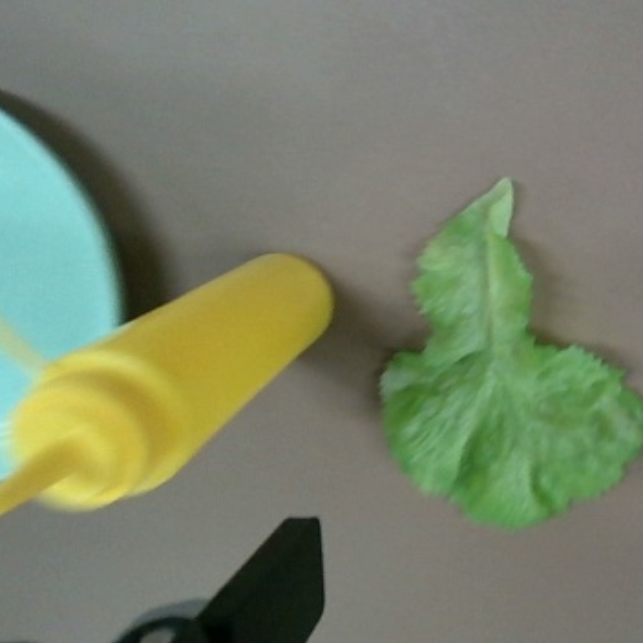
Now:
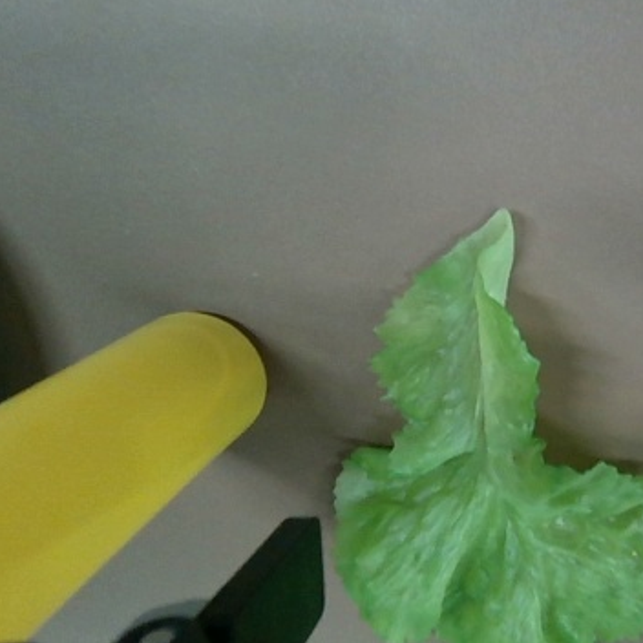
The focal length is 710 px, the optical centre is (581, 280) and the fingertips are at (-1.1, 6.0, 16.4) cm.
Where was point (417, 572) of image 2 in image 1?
[441, 438]
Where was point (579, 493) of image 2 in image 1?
[557, 369]
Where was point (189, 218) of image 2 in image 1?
[277, 184]
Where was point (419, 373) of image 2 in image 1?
[445, 293]
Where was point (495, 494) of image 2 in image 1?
[498, 382]
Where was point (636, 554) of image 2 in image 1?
[598, 424]
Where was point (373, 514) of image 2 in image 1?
[409, 398]
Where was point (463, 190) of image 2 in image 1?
[476, 165]
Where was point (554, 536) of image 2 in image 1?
[539, 415]
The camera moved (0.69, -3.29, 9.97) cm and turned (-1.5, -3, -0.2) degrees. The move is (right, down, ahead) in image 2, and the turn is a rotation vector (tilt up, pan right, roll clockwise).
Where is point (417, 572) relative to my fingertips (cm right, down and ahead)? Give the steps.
Same point in image 1: (441, 438)
Lens distortion: small
Corrected for the turn = (441, 438) rotated by (1.5, 3, 0.2) degrees = (479, 417)
Shift in y = 417 - 572 = -155 px
Pixels from centre = 417 - 280 = 137 px
Depth = (focal length * move down - pixels from centre * move ahead) / shift = (710 * (-3.29) - 137 * 9.97) / (-155) = (-2335.9 - 1365.89) / (-155) = -3701.79 / (-155) = 23.9 cm
Right of the camera = (x - centre x) * depth / focal length = (417 - 581) * 23.9 / 710 = -5.5 cm
Down from the camera = (y - centre y) * depth / focal length = (572 - 280) * 23.9 / 710 = 9.8 cm
From the fingertips = (right, down, depth) - fingertips = (-5.5, 9.8, 23.9) - (-1.1, 6.0, 16.4) = (-4.4, 3.8, 7.5) cm
Between the fingers? no
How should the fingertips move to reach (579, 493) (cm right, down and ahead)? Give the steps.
Same point in image 1: (557, 369)
Lens distortion: small
Corrected for the turn = (557, 369) rotated by (1.5, 3, 0.2) degrees = (594, 350)
Shift in y = 350 - 493 = -143 px
Pixels from centre = 350 - 280 = 70 px
Depth = (focal length * move down - pixels from centre * move ahead) / shift = (710 * (-3.29) - 70 * 9.97) / (-143) = (-2335.9 - 697.9) / (-143) = -3033.8 / (-143) = 21.2 cm
Right of the camera = (x - centre x) * depth / focal length = (579 - 581) * 21.2 / 710 = -0.1 cm
Down from the camera = (y - centre y) * depth / focal length = (493 - 280) * 21.2 / 710 = 6.4 cm
From the fingertips = (right, down, depth) - fingertips = (-0.1, 6.4, 21.2) - (-1.1, 6.0, 16.4) = (1.0, 0.4, 4.8) cm
Between the fingers? no
